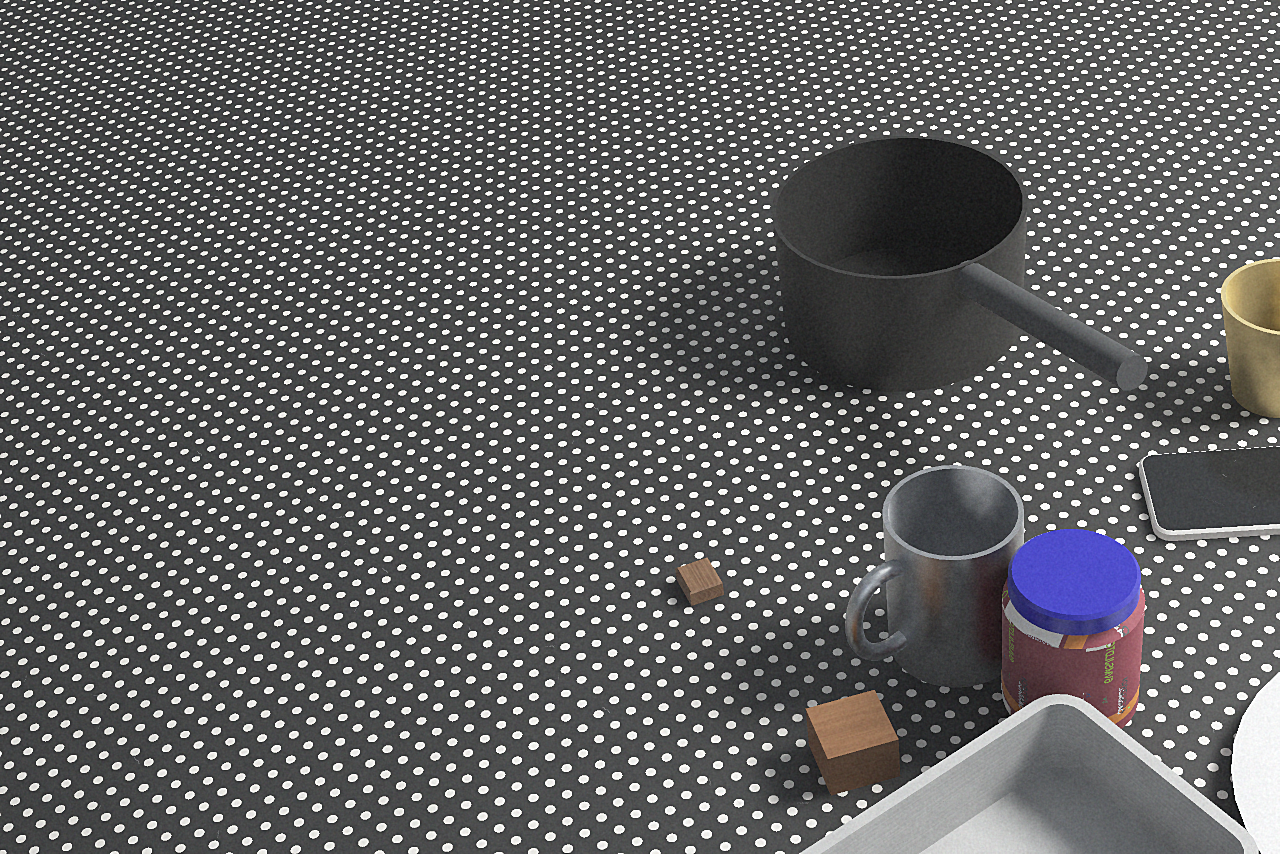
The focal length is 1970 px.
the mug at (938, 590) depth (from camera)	1.07 m
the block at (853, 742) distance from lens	1.05 m
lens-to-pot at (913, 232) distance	1.43 m
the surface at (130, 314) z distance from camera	1.49 m
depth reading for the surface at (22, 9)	1.91 m
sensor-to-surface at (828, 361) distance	1.33 m
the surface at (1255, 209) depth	1.43 m
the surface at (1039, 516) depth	1.21 m
